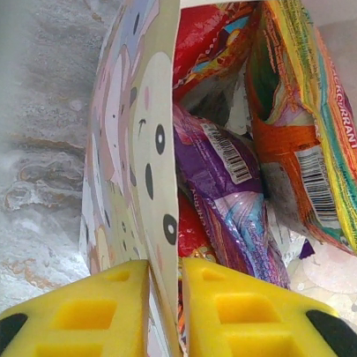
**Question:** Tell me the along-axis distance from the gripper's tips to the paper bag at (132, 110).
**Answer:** Roughly 2.6 centimeters.

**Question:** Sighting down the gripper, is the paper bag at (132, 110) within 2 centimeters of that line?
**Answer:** No.

